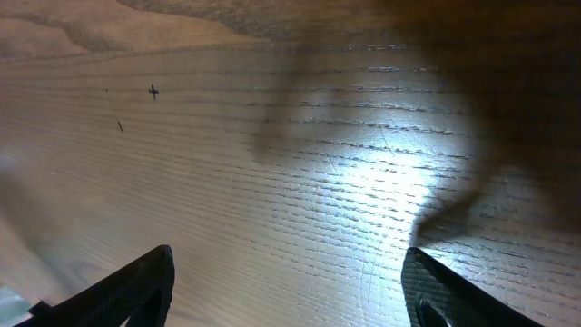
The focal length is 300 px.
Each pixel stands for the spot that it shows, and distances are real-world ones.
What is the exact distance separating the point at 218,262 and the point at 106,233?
4.50 inches

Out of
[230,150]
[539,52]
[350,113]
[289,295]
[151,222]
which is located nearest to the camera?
[539,52]

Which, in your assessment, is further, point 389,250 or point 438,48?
point 389,250

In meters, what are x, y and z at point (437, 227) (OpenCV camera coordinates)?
(0.047, 0.021, 0.092)

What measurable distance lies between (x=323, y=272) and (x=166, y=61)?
10.7 centimetres

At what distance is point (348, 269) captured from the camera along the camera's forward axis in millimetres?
119

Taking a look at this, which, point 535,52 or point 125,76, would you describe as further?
point 125,76

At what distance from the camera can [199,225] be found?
0.156 metres

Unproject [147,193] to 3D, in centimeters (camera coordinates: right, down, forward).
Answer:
(-7.9, 1.7, 16.5)

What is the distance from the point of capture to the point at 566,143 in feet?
0.220

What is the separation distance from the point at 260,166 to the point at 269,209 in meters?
0.020

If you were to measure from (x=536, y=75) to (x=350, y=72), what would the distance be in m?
0.042

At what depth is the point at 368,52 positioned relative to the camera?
78mm

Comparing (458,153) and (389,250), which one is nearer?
(458,153)

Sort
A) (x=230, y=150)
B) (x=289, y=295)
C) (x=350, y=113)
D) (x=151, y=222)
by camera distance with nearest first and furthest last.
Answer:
(x=350, y=113) < (x=230, y=150) < (x=289, y=295) < (x=151, y=222)

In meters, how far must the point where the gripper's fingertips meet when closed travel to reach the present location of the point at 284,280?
0.053

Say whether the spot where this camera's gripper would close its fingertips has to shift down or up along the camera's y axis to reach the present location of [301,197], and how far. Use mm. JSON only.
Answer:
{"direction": "up", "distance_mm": 21}

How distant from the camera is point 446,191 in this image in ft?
0.280

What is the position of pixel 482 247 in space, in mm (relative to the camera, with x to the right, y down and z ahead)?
(59, 26, 88)

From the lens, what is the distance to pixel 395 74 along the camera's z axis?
0.077 metres

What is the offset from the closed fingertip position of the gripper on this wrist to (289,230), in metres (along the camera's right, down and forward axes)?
(0.001, -0.006, 0.030)

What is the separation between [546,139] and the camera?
0.225 ft

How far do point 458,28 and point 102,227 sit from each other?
0.816 feet

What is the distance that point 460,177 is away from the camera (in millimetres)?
82

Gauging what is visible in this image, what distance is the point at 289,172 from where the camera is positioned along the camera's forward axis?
0.360 ft

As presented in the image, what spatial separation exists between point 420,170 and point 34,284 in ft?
1.986

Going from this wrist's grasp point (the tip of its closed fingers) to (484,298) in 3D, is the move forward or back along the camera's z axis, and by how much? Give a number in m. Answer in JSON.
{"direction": "back", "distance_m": 0.030}
